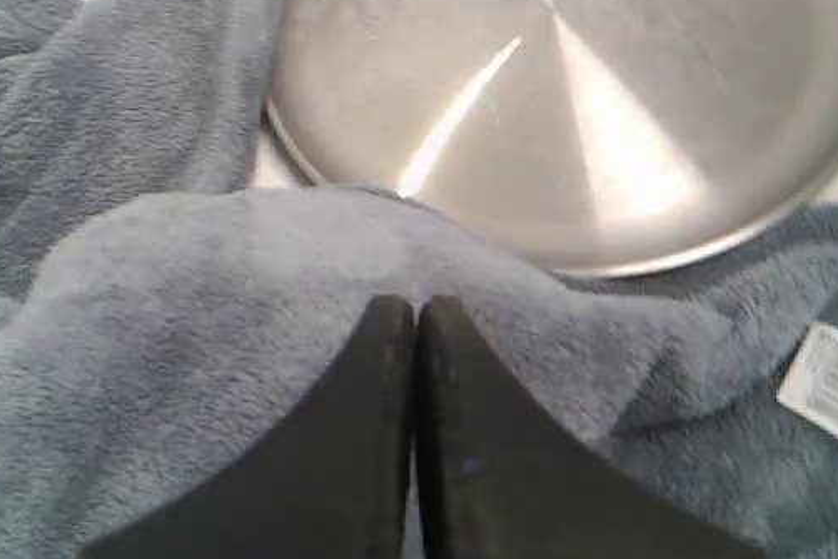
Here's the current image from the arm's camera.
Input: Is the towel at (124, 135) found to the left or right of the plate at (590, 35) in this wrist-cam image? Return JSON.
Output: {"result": "left"}
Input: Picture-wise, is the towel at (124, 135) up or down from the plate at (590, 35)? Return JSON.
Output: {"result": "down"}
